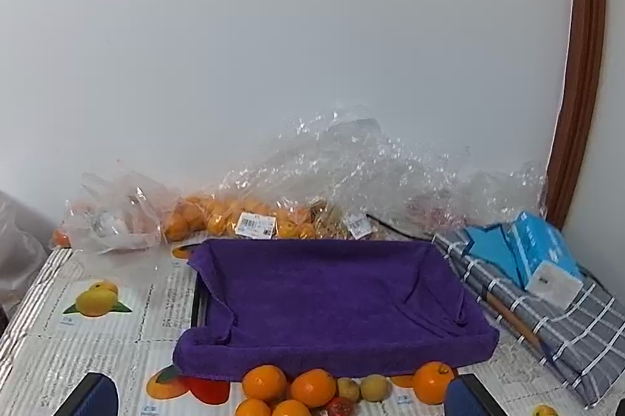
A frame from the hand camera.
The real width of the round orange @ x=315, y=387 is roughly 3.6cm.
Taking depth into account, the purple-lined tray @ x=344, y=306 and the red fruit @ x=340, y=410 are 16.3cm apart.
Of the purple-lined tray and the red fruit @ x=340, y=410, the more remote from the camera is the purple-lined tray.
In camera coordinates, the round orange @ x=315, y=387 has a depth of 33.3cm.
